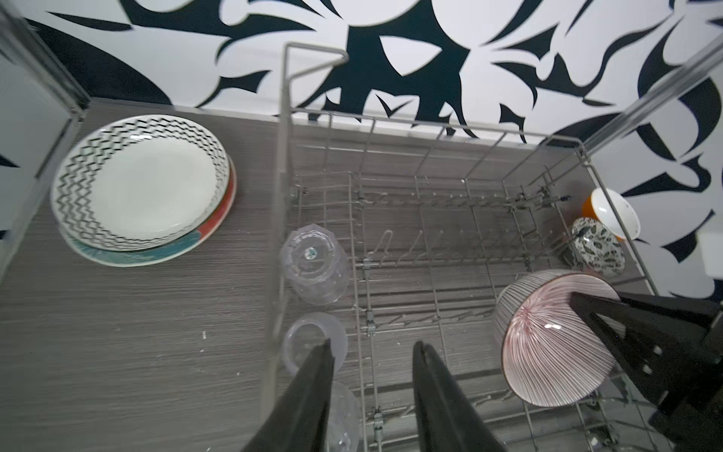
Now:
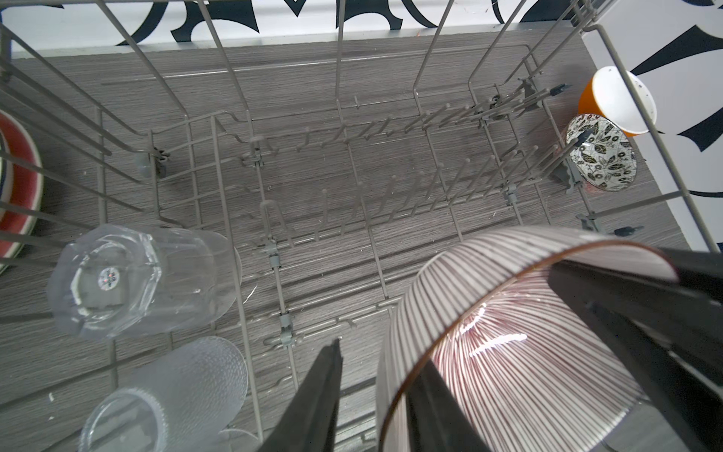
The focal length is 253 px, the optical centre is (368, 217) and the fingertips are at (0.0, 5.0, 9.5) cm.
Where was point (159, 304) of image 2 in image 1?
[331, 275]
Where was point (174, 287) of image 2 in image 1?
[337, 268]
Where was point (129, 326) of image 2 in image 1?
[318, 281]
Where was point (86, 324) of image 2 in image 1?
[297, 274]
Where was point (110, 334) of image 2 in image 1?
[306, 284]
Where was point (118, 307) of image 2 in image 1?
[313, 270]
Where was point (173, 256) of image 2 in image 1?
[339, 250]
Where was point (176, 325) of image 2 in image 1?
[329, 293]
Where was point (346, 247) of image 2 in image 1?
[406, 278]
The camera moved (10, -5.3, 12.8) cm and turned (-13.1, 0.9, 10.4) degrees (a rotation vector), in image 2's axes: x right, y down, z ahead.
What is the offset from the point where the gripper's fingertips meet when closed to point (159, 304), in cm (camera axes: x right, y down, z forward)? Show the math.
In image 1: (331, 275)
Lens distortion: small
With the camera's turn undone = (331, 275) rotated by (13.1, -0.9, -10.4) degrees = (334, 222)
Shift in x = 334 - 159 = 175 px
Pixels from centre = 334 - 368 = -34 px
Depth = (focal length × move right - pixels from centre × move ahead) / shift = (253 × 10 - (-34) × 12.8) / 175 = (2530 - (-435.2)) / 175 = 2965.2 / 175 = 16.9 cm
Right of the camera ≈ -14.0 cm
Down from the camera ≈ 5.5 cm
From the fingertips = (right, down, depth) - fingertips = (-14.0, 5.5, 16.9) - (0.0, 5.0, 9.5) = (-14.0, 0.5, 7.4) cm
Is that point where the fingertips would close? no
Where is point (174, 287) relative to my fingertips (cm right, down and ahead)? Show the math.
In image 1: (337, 268)
Lens distortion: small
With the camera's turn undone = (337, 268) rotated by (13.1, -0.9, -10.4) degrees = (338, 215)
Shift in x = 338 - 174 = 164 px
Pixels from centre = 338 - 368 = -30 px
Depth = (focal length × move right - pixels from centre × move ahead) / shift = (253 × 10 - (-30) × 12.8) / 164 = (2530 - (-384)) / 164 = 2914 / 164 = 17.8 cm
Right of the camera ≈ -13.7 cm
Down from the camera ≈ 4.6 cm
From the fingertips = (right, down, depth) - fingertips = (-13.7, 4.6, 17.8) - (0.0, 5.0, 9.5) = (-13.7, -0.4, 8.3) cm
Is that point where the fingertips would close? no
